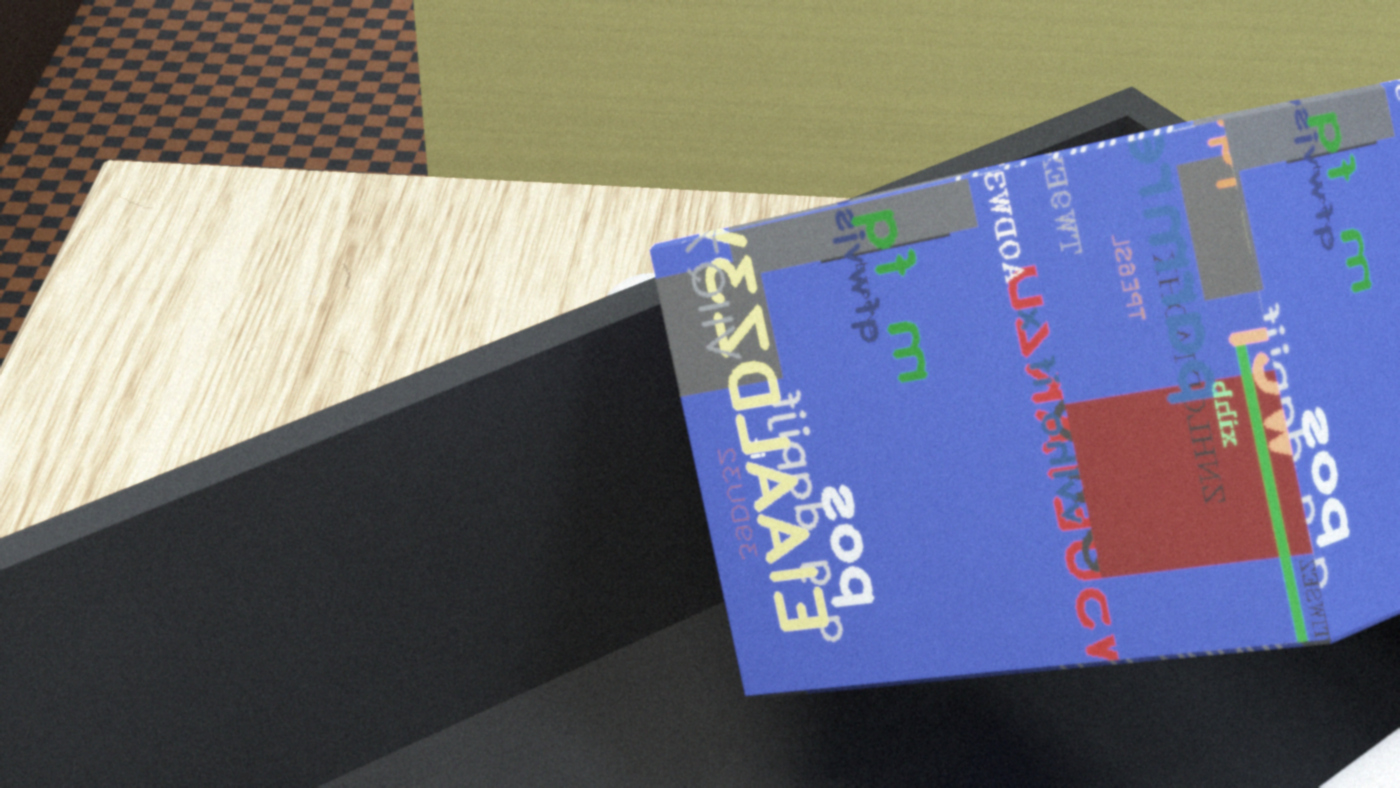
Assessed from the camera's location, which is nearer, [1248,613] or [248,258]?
[1248,613]

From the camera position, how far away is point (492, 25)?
1.121m

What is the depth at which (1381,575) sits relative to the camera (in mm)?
475

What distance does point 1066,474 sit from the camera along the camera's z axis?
1.603 ft

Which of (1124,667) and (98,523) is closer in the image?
(98,523)

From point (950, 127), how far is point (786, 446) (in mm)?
610

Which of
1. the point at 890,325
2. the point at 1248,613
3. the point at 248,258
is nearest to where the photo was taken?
the point at 1248,613

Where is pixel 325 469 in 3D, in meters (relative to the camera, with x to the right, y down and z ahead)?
(-0.061, 0.012, 0.537)

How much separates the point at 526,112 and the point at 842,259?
0.640m

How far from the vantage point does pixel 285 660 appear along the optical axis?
1.815ft

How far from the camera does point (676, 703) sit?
0.588 m

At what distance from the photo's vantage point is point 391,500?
54.9cm

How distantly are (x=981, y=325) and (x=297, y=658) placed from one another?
0.449ft

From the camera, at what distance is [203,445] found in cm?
65.7

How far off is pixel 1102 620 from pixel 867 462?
4.8cm

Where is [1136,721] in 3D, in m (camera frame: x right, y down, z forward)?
(0.077, 0.058, 0.582)

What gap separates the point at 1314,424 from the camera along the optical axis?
18.40 inches

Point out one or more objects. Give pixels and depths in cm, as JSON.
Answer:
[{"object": "box", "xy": [1057, 405], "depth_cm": 48.8}]
